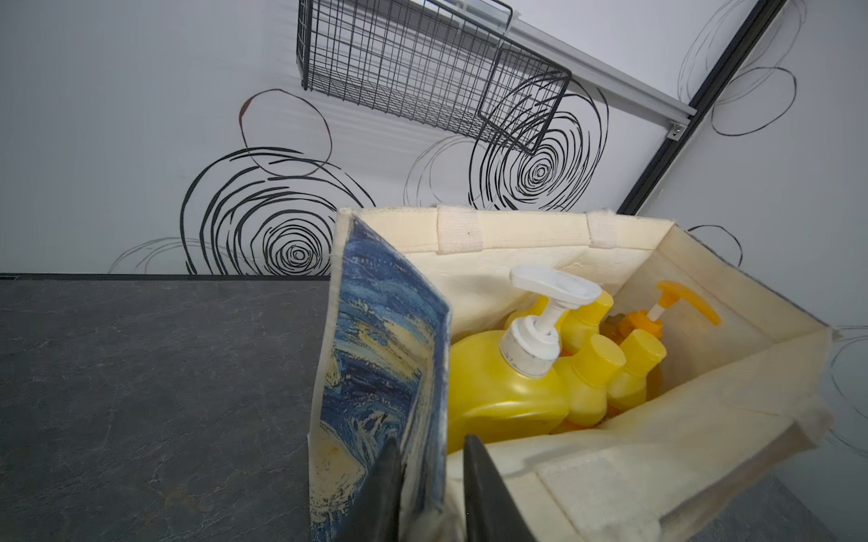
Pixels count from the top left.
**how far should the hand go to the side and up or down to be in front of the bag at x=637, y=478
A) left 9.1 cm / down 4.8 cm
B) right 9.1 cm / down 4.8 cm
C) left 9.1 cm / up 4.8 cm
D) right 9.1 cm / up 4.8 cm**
B) right 9.1 cm / down 4.8 cm

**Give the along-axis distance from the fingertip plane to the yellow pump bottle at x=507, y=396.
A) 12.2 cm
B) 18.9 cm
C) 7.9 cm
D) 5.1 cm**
C) 7.9 cm

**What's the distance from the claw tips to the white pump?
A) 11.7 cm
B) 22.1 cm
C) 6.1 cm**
A) 11.7 cm

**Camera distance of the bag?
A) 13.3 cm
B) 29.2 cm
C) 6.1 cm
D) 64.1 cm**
A) 13.3 cm

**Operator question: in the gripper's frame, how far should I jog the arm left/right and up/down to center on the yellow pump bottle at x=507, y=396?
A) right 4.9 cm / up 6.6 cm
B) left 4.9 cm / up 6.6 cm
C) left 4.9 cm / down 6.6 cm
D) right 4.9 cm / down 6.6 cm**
D) right 4.9 cm / down 6.6 cm

